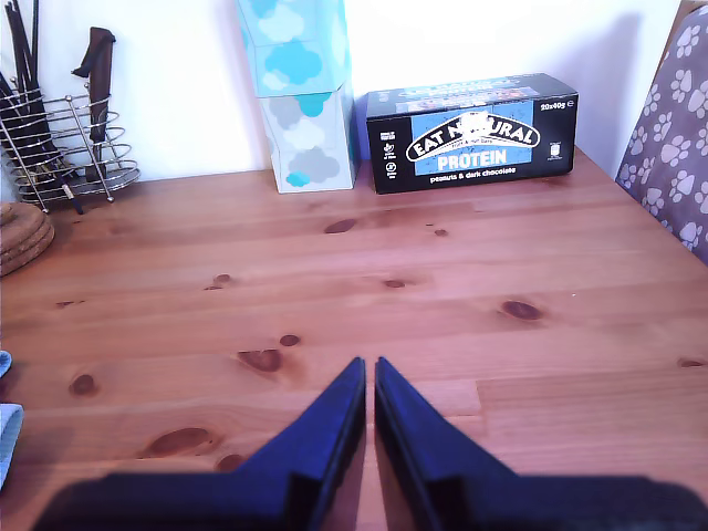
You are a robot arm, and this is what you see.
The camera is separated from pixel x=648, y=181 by 565 mm.
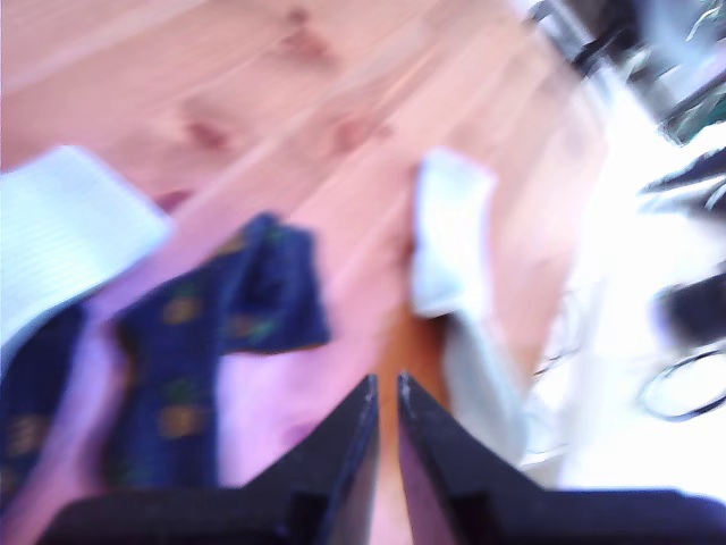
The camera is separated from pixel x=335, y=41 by 382 mm.
